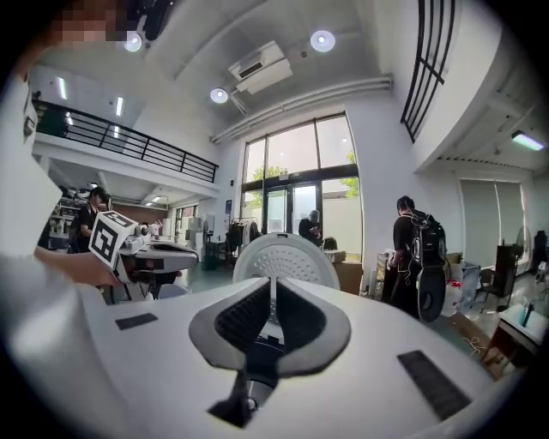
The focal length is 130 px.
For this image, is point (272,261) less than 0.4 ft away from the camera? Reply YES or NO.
NO

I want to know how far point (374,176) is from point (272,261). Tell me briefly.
That's roughly 9.5 ft.

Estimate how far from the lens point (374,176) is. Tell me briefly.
Close to 7.1 ft.

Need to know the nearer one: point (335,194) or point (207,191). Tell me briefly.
It's point (335,194).

